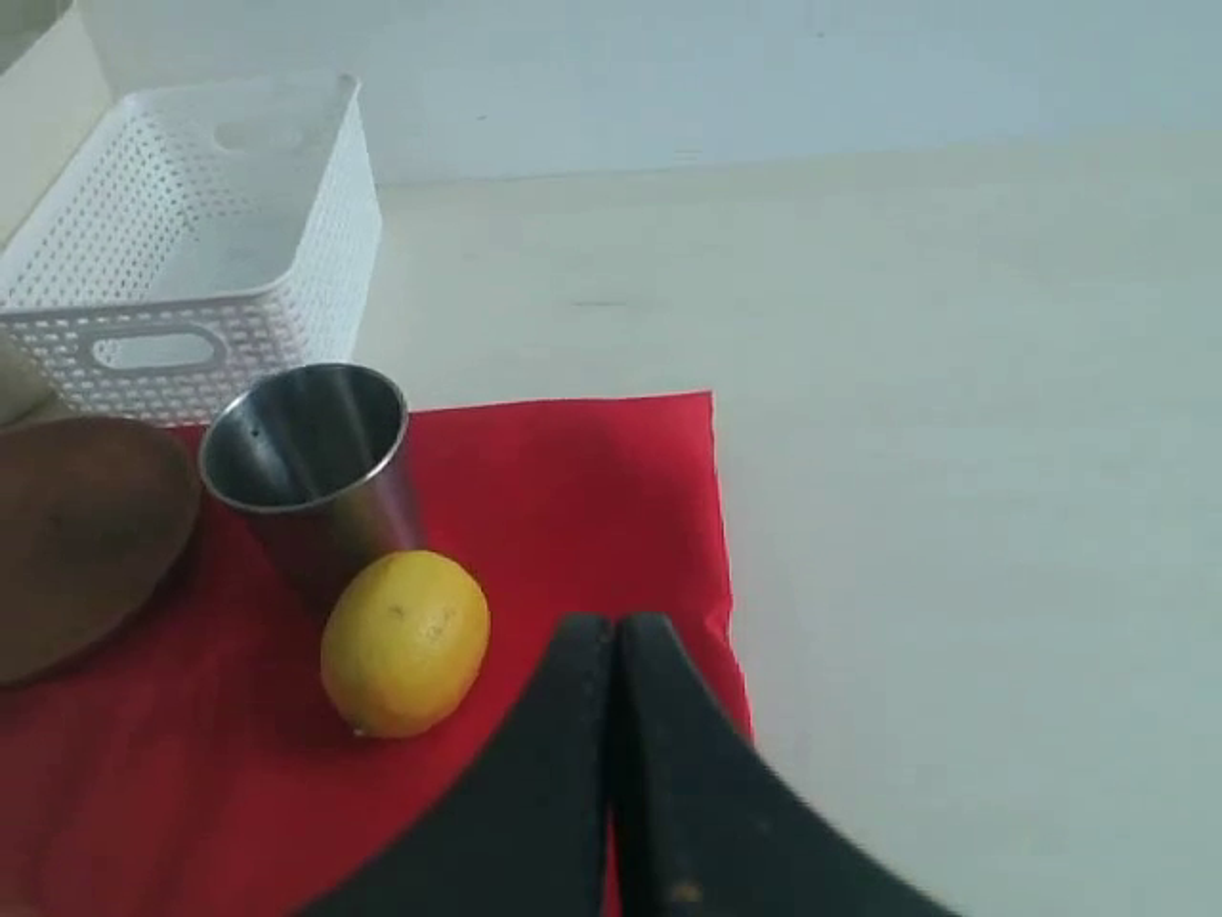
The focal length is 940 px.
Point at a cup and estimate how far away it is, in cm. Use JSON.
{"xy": [302, 453], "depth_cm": 40.1}
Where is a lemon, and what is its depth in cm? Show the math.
Location: (405, 639)
Edges: (359, 732), (447, 558)
Span in pixels = sqrt((447 - 359)^2 + (732 - 558)^2) = 195 px
Physical span: about 6.5 cm
Depth = focal length * physical span / span in pixels = 940 * 6.5 / 195 = 31.3 cm
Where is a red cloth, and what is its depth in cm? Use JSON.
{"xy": [184, 778], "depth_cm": 34.1}
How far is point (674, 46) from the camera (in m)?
0.56
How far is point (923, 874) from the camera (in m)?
0.30
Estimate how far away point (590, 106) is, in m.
0.59
